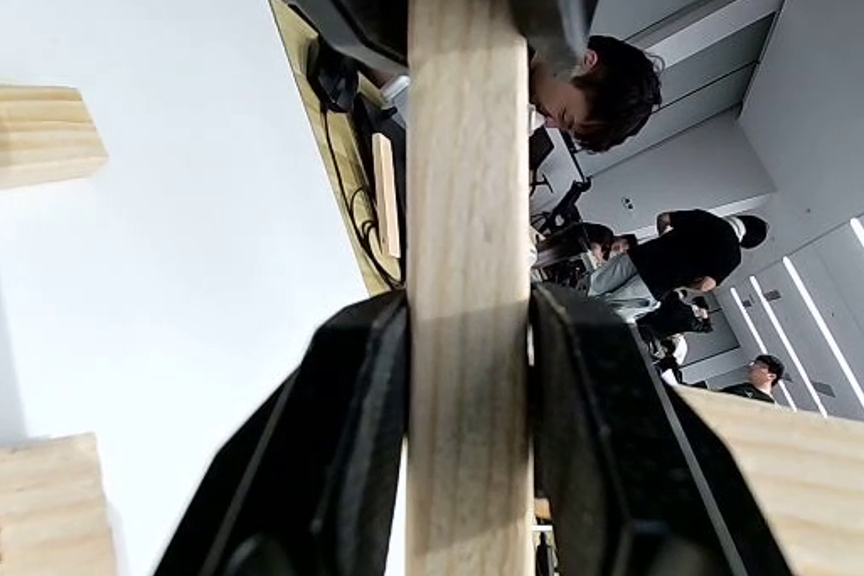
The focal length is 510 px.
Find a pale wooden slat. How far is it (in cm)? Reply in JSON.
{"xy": [470, 489], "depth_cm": 8.5}
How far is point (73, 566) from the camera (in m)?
0.147
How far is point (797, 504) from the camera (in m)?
0.104
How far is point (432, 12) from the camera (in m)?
0.095
